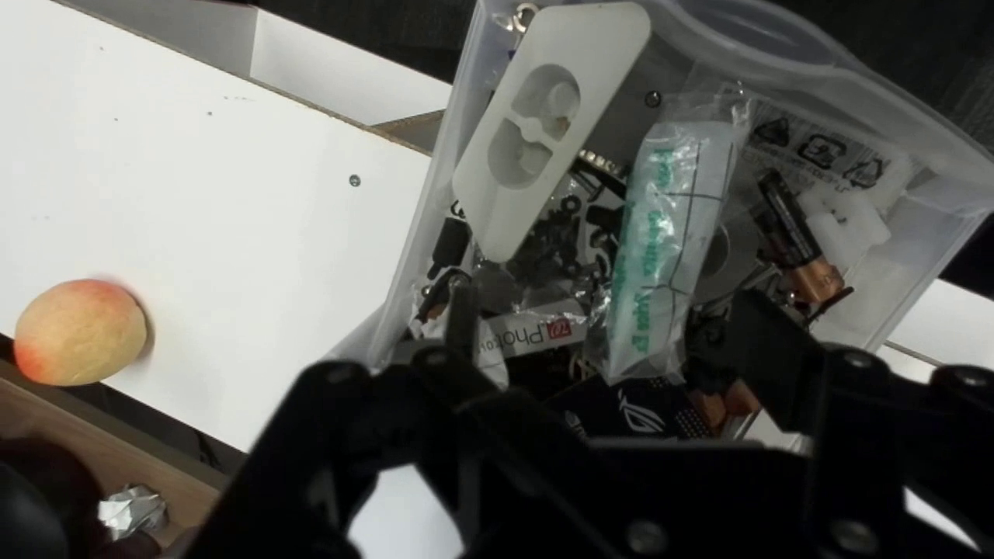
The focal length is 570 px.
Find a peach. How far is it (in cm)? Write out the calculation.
Position in the image: (81, 332)
Endpoints: (75, 280), (83, 383)
Span in the image = sqrt((83 - 75)^2 + (383 - 280)^2) = 103 px
True span ≈ 7.4 cm
Depth = focal length * true span / span in the image = 570 * 7.4 / 103 = 41.0 cm
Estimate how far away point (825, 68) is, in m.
0.151
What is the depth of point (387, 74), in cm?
63.0
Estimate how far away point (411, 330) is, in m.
0.216
